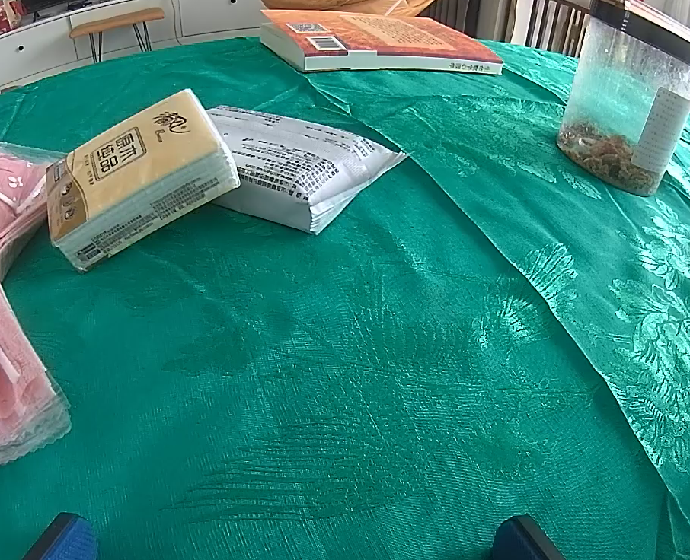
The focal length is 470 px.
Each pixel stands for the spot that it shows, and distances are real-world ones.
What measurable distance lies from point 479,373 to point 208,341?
0.289ft

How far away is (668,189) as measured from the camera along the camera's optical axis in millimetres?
295

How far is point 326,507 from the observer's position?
108mm

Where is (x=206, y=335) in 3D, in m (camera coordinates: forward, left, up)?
(0.147, 0.045, -0.017)

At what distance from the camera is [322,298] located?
0.165 metres

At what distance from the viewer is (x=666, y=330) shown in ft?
0.578

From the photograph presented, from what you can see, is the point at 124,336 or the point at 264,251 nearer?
the point at 124,336

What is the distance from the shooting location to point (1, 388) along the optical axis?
0.353ft

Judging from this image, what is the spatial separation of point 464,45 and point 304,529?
1.526 feet

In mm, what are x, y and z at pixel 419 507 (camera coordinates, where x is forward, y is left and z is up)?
(110, -20, -58)

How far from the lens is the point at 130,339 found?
0.471 ft

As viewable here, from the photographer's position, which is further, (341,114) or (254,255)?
(341,114)

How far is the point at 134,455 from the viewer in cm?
11.3

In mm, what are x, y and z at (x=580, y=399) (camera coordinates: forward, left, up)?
(142, -81, -36)

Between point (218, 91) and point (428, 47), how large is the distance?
0.653 ft

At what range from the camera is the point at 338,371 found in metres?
0.141

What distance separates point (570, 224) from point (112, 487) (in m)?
0.233

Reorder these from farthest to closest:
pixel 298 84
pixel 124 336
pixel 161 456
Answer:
pixel 298 84 → pixel 124 336 → pixel 161 456

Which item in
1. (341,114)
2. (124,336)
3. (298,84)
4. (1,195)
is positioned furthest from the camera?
(298,84)

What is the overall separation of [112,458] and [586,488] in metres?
0.139

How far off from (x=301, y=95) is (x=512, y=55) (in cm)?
36.6

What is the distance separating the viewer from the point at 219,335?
0.148 m
